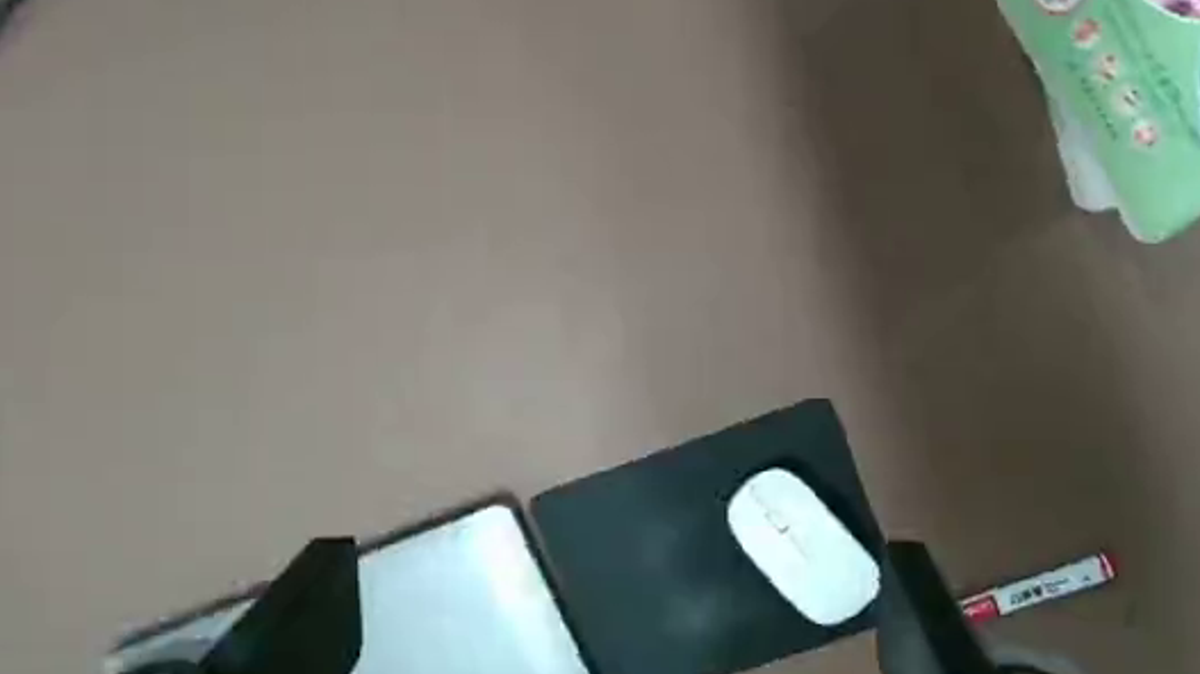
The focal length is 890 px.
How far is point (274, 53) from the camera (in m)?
0.54
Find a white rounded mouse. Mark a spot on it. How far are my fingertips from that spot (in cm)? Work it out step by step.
Where the fingertips would meet: pixel (626, 551), depth ≈ 15.6 cm
White rounded mouse: pixel (793, 538), depth ≈ 54.8 cm
Ahead = object depth - fingertip depth = 54.8 - 15.6 = 39.2 cm
Right of the fingertips ≈ 8.3 cm
Down from the fingertips ≈ 11.9 cm
Distance = √(ahead² + right² + down²) = √(39.2² + 8.3² + 11.9²) = 41.8 cm
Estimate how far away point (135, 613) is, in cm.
59.4
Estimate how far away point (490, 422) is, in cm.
56.8
